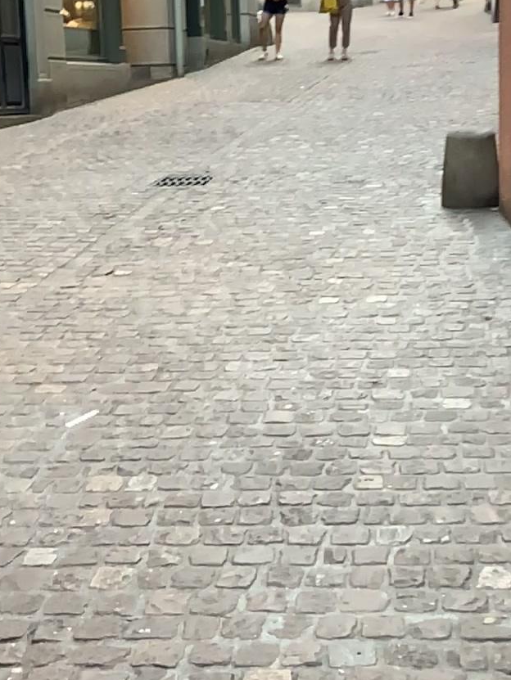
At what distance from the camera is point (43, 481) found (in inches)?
137

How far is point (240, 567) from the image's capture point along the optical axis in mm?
2940

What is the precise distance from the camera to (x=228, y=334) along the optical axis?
15.5ft

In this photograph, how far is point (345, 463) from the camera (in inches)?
138

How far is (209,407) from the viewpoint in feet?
13.1

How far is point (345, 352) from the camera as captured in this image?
176 inches

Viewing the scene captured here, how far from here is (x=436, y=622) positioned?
2.64 metres
